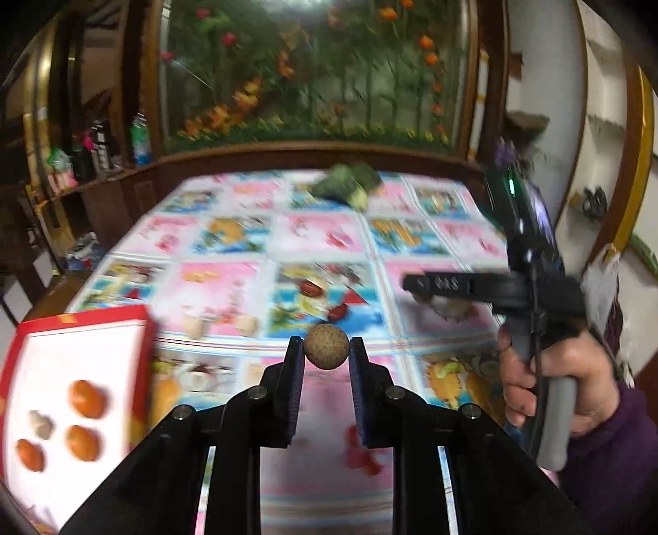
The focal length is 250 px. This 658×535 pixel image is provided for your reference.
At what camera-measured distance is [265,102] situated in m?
1.069

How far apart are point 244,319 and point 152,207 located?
4.713ft

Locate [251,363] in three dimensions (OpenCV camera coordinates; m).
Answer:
(-0.070, 0.079, 0.221)

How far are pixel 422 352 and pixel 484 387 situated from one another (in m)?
0.077

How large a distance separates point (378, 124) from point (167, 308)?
1392 mm

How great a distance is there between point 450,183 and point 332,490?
71.2 centimetres

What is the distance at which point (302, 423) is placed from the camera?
17.8 cm

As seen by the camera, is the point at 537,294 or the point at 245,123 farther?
the point at 245,123

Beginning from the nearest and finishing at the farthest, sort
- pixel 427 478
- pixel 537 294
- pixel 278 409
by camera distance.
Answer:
pixel 427 478
pixel 278 409
pixel 537 294

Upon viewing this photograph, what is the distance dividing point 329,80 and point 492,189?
4.377 ft

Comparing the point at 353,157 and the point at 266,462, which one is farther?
the point at 353,157

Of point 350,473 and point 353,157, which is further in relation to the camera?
point 353,157

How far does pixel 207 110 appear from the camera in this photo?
1.045 m

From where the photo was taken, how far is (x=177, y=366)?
0.206 m

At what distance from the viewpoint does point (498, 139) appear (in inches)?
44.52

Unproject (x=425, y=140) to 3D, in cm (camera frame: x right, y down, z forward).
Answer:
(56.9, -79.5, 123.2)

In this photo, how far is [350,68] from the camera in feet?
3.277

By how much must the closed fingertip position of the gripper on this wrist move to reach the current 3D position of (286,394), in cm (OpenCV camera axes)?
(-1.3, 0.5, -5.1)

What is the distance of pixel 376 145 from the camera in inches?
47.81

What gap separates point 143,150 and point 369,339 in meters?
1.556

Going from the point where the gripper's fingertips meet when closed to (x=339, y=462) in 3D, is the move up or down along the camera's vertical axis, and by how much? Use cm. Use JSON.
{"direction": "down", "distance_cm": 10.1}

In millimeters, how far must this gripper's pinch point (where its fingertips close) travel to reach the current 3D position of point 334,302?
157

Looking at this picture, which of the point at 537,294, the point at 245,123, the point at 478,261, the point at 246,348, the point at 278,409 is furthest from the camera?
the point at 245,123

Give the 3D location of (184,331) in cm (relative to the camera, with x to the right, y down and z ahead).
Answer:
(-15.3, 5.7, 24.0)

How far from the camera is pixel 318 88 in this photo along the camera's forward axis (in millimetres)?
1064

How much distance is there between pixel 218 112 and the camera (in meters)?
1.055

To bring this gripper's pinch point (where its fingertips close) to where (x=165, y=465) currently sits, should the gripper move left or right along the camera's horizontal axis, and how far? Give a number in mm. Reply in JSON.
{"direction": "left", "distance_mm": 41}
